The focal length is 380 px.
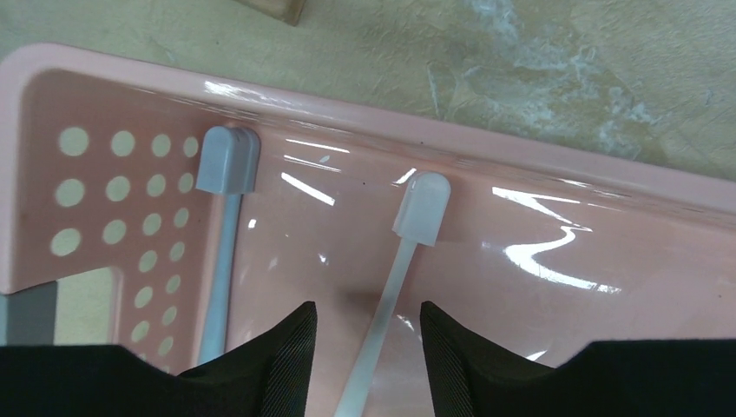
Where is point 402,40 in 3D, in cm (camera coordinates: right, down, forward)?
(1.1, -7.0, 15.2)

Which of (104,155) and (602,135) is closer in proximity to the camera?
(104,155)

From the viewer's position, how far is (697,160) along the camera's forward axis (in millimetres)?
142

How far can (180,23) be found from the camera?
0.542 feet

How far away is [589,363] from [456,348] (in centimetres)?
5.2

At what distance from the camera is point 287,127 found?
158 mm

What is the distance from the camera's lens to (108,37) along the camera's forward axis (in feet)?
0.564

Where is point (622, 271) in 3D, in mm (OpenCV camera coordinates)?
(99, 23, 149)

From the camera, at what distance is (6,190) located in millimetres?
92

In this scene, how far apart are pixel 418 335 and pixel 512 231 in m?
0.061

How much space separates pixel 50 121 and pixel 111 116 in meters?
0.015

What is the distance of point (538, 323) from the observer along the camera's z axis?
15.8 cm

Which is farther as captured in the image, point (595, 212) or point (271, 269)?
point (271, 269)

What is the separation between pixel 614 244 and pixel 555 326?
4.1 cm

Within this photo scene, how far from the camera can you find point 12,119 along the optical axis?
3.48 inches

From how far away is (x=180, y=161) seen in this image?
0.141 m

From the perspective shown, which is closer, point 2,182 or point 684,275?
point 2,182

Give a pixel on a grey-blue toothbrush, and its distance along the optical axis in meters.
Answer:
(226, 246), 0.169 meters
